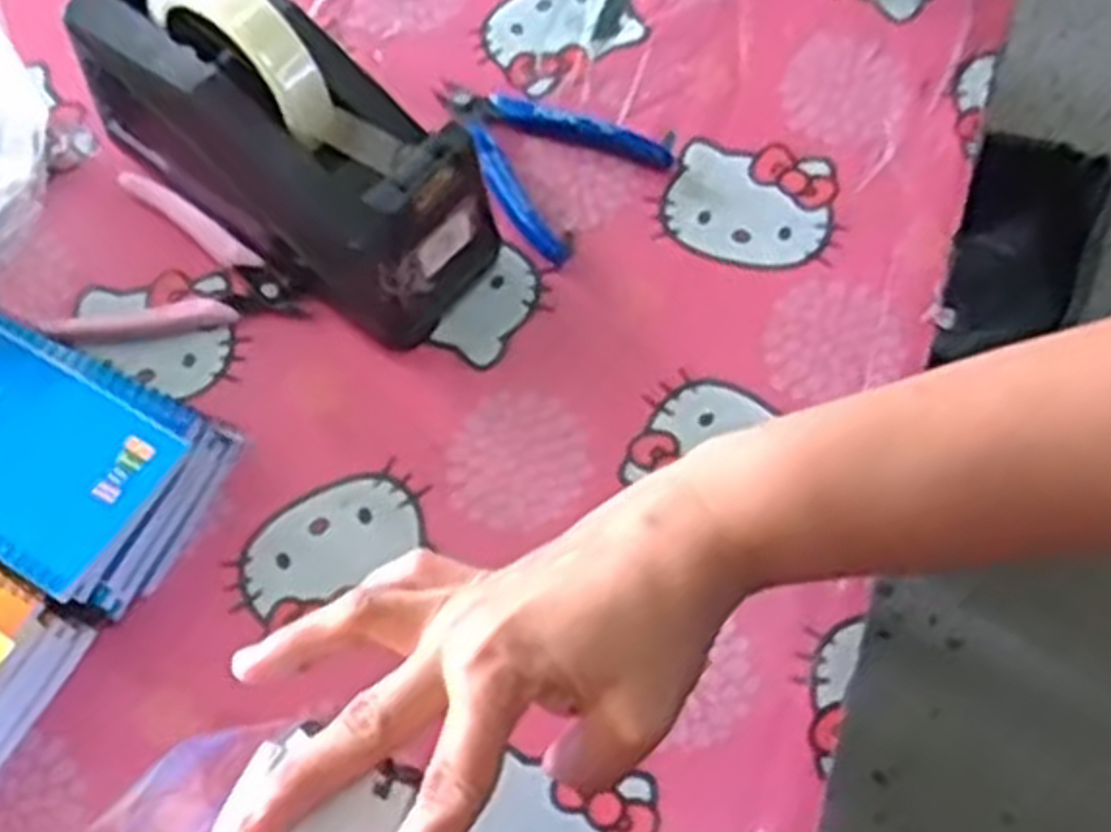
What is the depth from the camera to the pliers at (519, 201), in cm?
63.3
